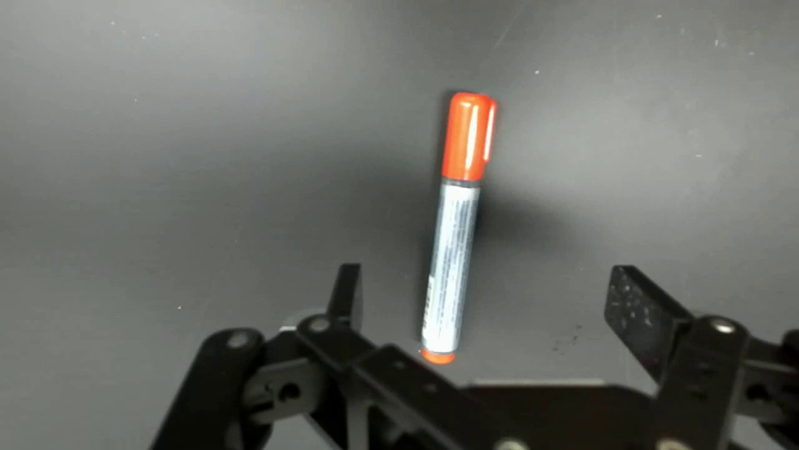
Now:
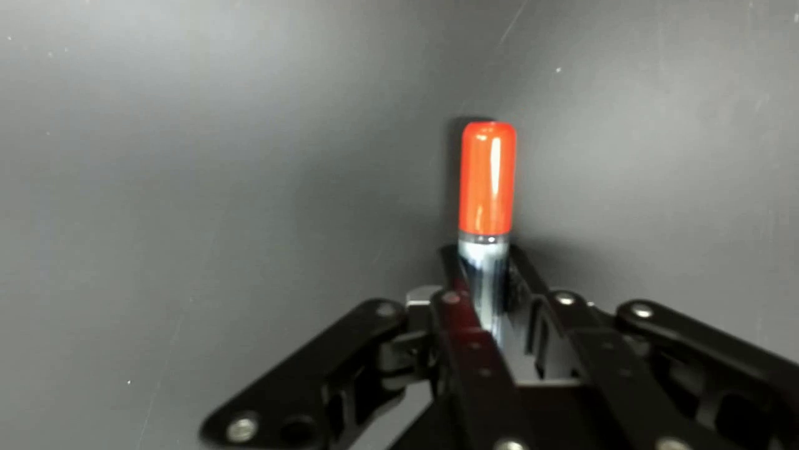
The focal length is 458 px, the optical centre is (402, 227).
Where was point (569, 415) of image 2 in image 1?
on the gripper
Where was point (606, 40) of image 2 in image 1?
[574, 51]
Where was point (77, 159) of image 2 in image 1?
[155, 121]
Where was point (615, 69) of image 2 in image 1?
[580, 73]
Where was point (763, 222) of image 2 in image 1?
[690, 199]
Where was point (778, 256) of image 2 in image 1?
[701, 227]
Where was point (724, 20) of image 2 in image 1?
[663, 41]
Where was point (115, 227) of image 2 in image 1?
[180, 178]
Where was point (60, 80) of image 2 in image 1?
[148, 58]
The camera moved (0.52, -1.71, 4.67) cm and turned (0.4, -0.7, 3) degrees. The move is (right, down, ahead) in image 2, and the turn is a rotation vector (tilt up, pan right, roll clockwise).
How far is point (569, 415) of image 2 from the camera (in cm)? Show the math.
In image 1: it moves with the camera, so can't triangulate
Estimated depth ≈ 8.7 cm
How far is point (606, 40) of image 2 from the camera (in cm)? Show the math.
In image 1: (574, 51)
Lens distortion: small
Corrected for the turn = (574, 51) rotated by (-0.4, 0.7, -3) degrees = (571, 45)
Shift in x = 571 - 606 = -35 px
Pixels from centre = 571 - 402 = 169 px
Depth = (focal length × move right - pixels from centre × move ahead) / shift = (458 × 0.52 - 169 × 4.67) / (-35) = (238.16 - 789.23) / (-35) = -551.07 / (-35) = 15.7 cm
